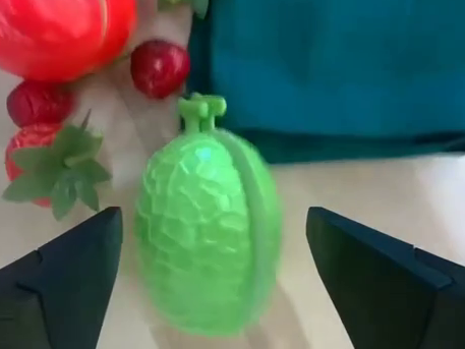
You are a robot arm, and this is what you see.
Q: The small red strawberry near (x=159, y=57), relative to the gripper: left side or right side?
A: Left, I think.
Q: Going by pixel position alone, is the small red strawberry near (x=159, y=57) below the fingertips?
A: No.
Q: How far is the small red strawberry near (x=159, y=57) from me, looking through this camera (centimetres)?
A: It's about 12.3 centimetres away.
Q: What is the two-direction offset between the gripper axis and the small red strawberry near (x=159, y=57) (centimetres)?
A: Move the gripper 2.3 centimetres left and 5.0 centimetres up.
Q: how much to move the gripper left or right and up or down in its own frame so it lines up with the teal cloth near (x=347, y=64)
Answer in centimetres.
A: The in-plane displacement from the gripper axis to the teal cloth near (x=347, y=64) amounts to 5.0 centimetres right and 4.7 centimetres up.
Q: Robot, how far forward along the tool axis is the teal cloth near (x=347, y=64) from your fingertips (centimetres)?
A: 4.0 centimetres forward.
